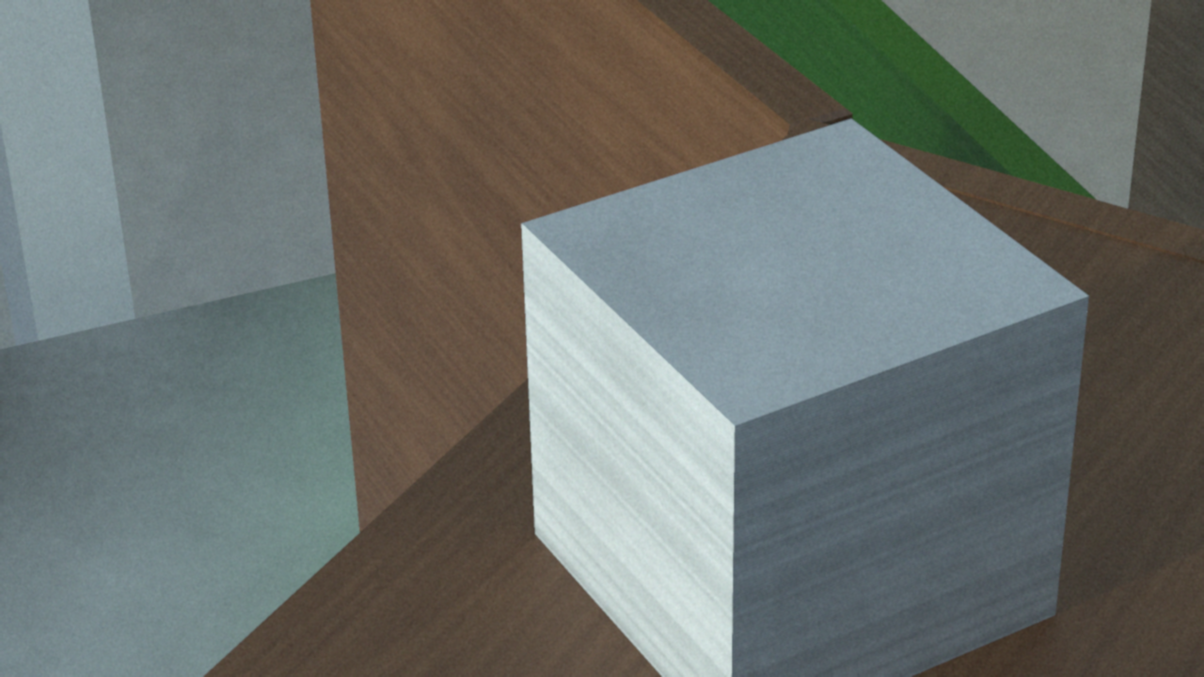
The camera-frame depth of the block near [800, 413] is 12.2 inches.
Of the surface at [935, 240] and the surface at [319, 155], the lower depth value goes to the surface at [935, 240].
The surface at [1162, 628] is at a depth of 14.0 inches.
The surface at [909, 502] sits 13.0 inches from the camera.
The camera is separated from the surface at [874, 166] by 14.0 inches.
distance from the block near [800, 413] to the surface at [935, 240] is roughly 1.6 inches
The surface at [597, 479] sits 13.7 inches from the camera.
